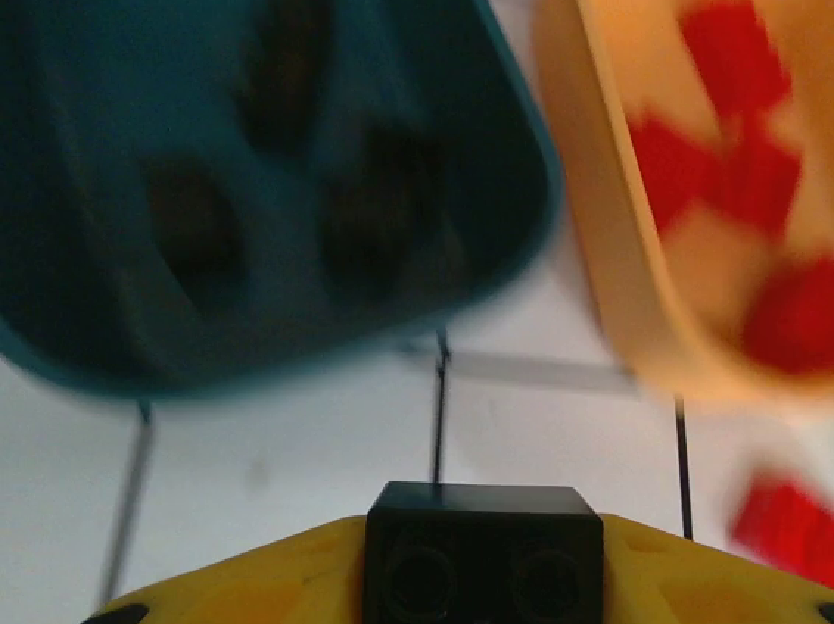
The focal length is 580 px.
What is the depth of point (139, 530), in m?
0.185
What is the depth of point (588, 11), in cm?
20.6
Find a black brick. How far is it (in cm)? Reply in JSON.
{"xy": [484, 571], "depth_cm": 7.5}
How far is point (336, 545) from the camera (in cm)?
7.9
